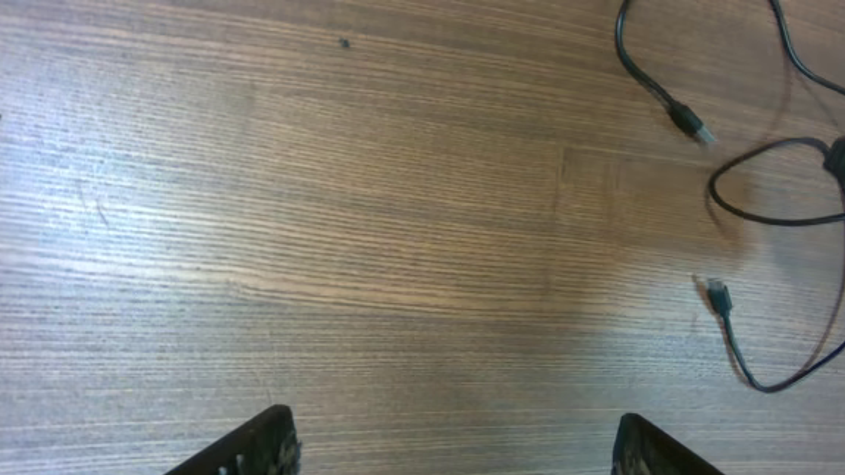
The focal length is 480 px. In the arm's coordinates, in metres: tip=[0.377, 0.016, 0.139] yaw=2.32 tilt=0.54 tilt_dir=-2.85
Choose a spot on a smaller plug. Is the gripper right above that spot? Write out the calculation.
Smaller plug: pixel (720, 302)
Going straight down, the gripper lands at: (382, 338)
Offset right in the picture: about 0.209 m
Offset up in the picture: about 0.017 m
Picture right, in the arm's axes = (cos(yaw), sin(yaw)) = (cos(2.32), sin(2.32)) = (-0.681, 0.732)
Picture up, in the arm's axes = (-sin(yaw), cos(yaw)) = (-0.732, -0.681)
Move = offset right * picture right + offset up * picture up = 0.209 * (-0.681, 0.732) + 0.017 * (-0.732, -0.681) = (-0.155, 0.141) m
Target = tip + move = (0.377, 0.016) + (-0.155, 0.141) = (0.222, 0.157) m
Length of the move = sqrt((-0.155)^2 + 0.141^2) = 0.210 m
Lined up (within 0.02 m)? 0.210 >= 0.02, so no
